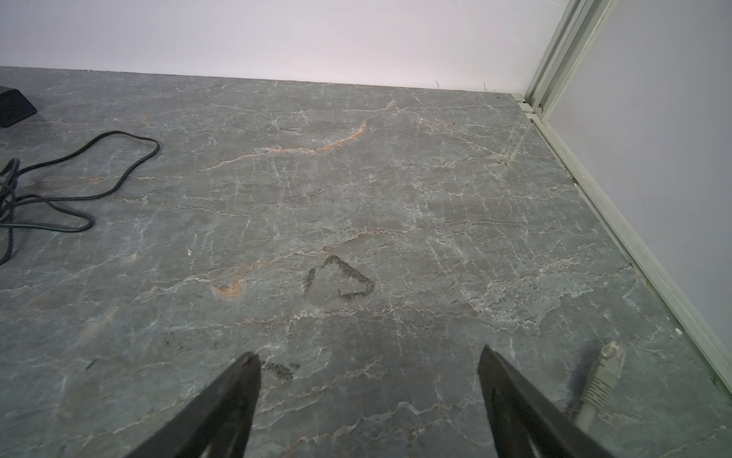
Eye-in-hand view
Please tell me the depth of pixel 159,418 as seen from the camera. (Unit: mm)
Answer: 133 mm.
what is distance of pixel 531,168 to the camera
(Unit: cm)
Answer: 27 cm.
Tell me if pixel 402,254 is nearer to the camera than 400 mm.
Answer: Yes.
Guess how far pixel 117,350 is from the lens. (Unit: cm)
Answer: 15 cm.
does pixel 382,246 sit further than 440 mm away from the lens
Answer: No.
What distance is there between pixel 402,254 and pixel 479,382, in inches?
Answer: 4 in.
